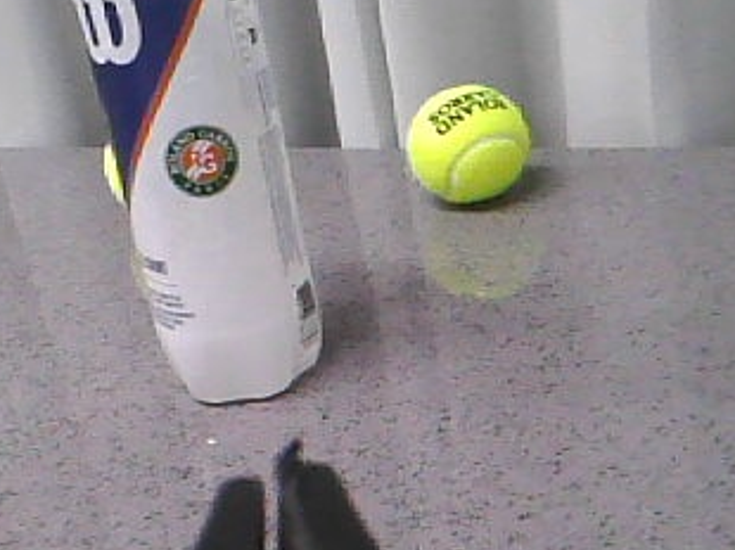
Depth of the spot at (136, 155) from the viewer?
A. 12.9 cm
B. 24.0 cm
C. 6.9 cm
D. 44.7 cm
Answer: D
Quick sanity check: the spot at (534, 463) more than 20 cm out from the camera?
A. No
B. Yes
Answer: B
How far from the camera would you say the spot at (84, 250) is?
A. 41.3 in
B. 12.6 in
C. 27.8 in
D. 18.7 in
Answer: C
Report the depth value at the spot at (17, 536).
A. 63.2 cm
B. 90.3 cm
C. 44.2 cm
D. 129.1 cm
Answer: C
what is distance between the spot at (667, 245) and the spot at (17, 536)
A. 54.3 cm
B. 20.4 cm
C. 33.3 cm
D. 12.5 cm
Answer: C
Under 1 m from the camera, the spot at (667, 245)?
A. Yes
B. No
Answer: A
